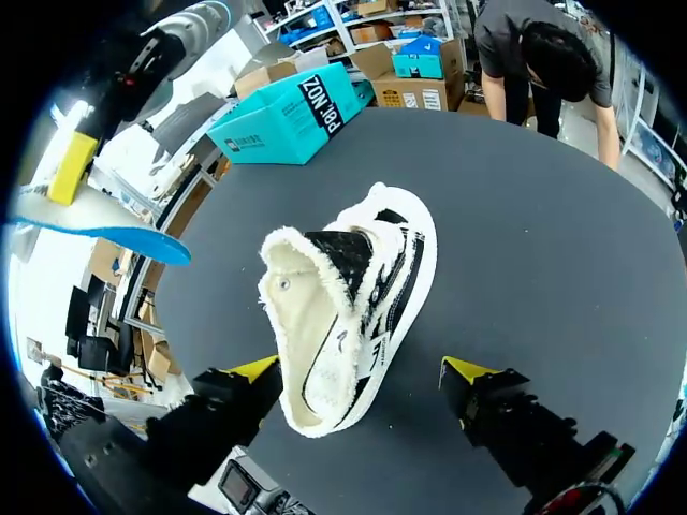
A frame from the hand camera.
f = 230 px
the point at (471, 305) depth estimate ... 202mm
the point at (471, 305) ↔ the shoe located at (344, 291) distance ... 147mm
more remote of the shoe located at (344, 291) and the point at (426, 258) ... the point at (426, 258)
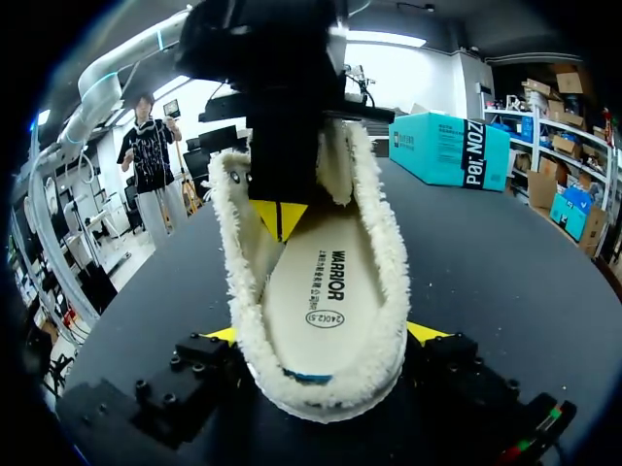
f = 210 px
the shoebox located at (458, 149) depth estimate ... 300mm
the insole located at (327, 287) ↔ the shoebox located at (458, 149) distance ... 390mm
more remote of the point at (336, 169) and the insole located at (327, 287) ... the point at (336, 169)
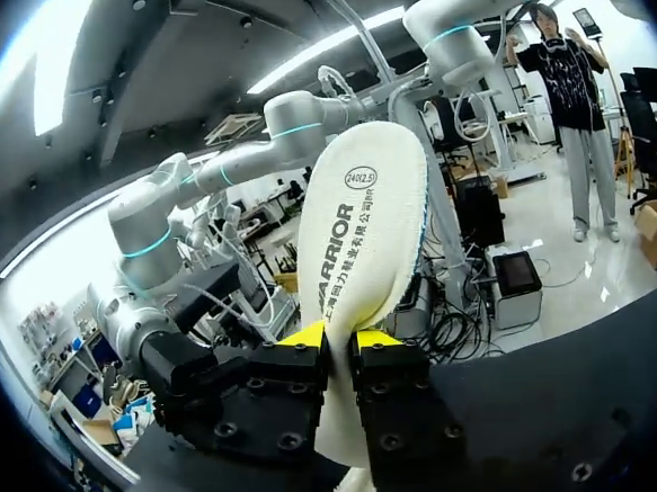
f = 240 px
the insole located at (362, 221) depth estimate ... 104mm
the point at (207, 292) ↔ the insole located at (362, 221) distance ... 1307mm
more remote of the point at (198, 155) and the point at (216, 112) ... the point at (198, 155)
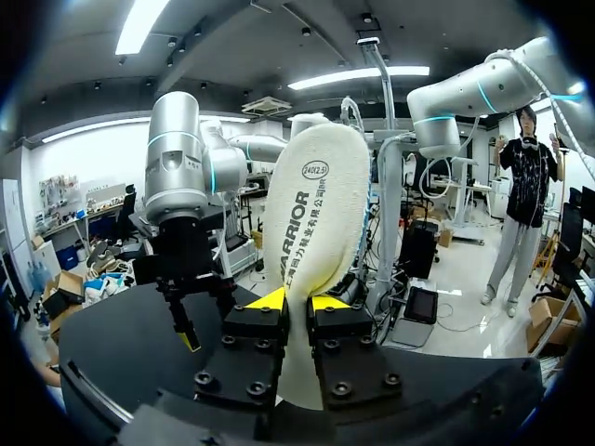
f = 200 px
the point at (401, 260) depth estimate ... 1334mm
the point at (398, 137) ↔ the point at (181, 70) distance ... 3907mm
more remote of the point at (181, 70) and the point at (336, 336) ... the point at (181, 70)
